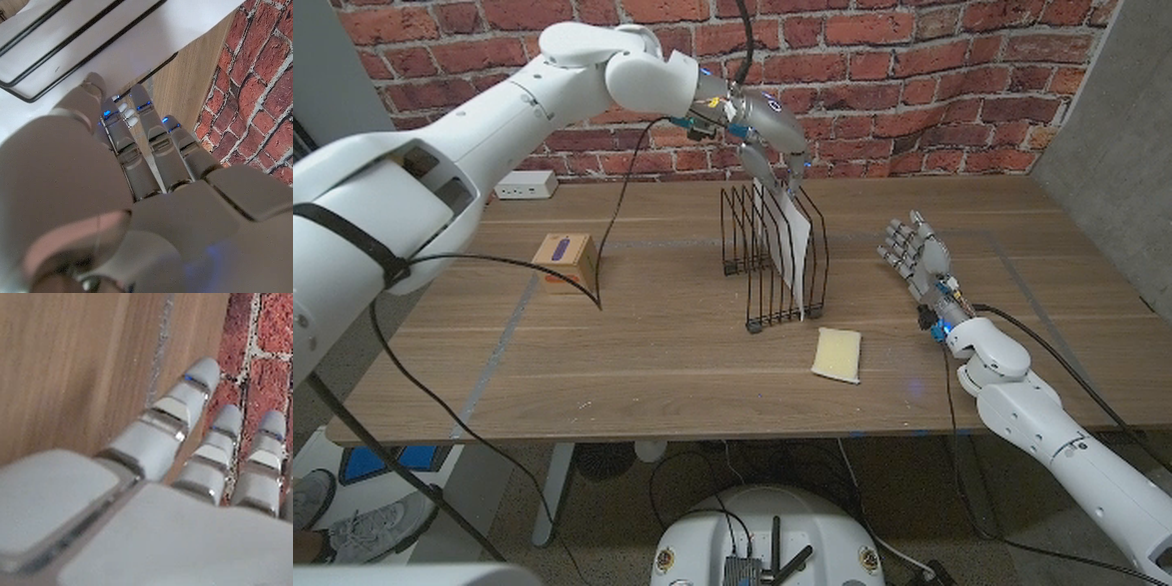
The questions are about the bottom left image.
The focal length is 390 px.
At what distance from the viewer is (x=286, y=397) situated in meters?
0.53

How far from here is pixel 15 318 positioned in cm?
16.6

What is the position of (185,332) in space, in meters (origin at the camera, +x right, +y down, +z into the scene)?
(0.035, -0.091, 0.371)

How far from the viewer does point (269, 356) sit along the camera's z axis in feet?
1.77

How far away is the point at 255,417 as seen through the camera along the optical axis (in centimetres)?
54.3

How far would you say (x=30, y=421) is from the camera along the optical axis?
189 mm

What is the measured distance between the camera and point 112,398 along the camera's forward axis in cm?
25.7

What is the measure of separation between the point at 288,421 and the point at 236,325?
0.15 m

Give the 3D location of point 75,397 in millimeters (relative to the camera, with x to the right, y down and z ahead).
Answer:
(-30, -20, 218)

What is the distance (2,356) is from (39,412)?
3.3 cm

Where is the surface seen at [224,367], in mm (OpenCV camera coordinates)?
(106, -95, 556)

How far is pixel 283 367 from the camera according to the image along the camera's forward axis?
532mm

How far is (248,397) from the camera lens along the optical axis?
54.7 cm

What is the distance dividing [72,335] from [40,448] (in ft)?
0.16

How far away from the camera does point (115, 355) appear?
24.8 cm
